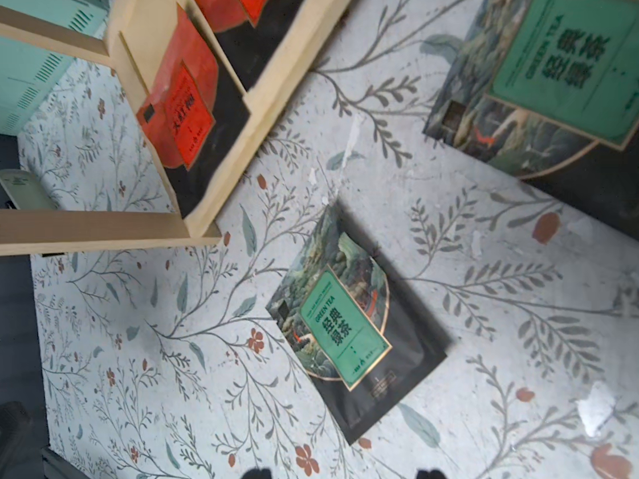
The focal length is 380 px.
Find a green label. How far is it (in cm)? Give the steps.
Location: (349, 338)
Edge pixels: (310, 292), (370, 368)
Apparent span = sqrt((370 - 310)^2 + (368 - 292)^2) = 97 px
Actual span: about 4.9 cm
Depth = focal length * actual span / apparent span = 380 * 4.9 / 97 = 19.2 cm
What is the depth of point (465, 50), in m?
0.150
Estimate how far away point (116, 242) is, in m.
0.211
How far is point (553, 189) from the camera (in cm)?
13.5
